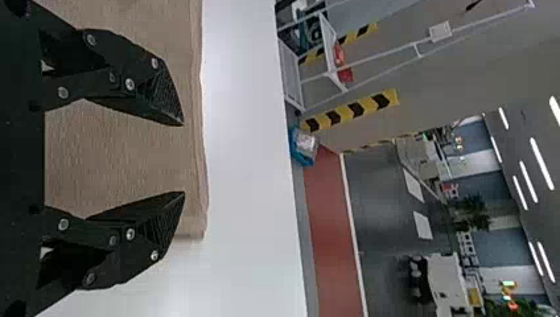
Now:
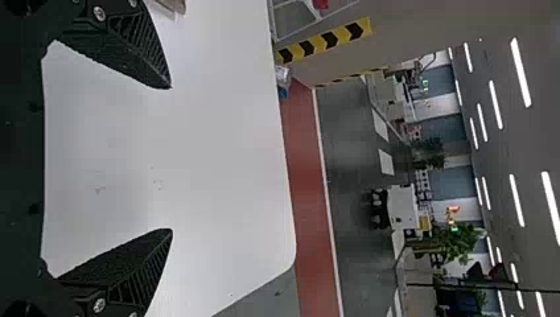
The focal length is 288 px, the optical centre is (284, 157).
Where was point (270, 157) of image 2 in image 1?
[284, 293]
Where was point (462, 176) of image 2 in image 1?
[513, 239]
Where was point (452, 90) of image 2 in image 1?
[488, 147]
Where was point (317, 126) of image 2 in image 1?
[346, 191]
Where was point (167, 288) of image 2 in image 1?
out of view
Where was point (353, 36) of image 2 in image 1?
[379, 106]
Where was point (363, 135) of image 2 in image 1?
[396, 197]
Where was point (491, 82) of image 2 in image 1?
[533, 140]
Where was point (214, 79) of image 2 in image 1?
[217, 218]
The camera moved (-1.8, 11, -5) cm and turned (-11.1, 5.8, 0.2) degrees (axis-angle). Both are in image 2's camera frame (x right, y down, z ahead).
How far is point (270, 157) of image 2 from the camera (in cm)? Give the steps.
Match in image 1: (284, 293)
Lens distortion: small
Without the rotation = (284, 293) rotated by (11.1, -5.8, -0.2) degrees = (256, 230)
Parallax in y = 230 − 157 = 73 px
Pixels from centre = 230 − 157 = 73 px
Depth = (focal length × move down − pixels from centre × move ahead) ÷ parallax = (288 × 11 − 73 × (-5)) ÷ 73 = (3168 − (-365)) ÷ 73 = 3533 ÷ 73 = 48.4 cm
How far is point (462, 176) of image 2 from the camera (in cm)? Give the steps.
Match in image 1: (513, 239)
Lens distortion: small
Without the rotation = (513, 239) rotated by (11.1, -5.8, -0.2) degrees = (463, 177)
Parallax in x = 463 − 462 = 1 px, too small to triangulate
Depth by eye ≈ 1288.9 cm
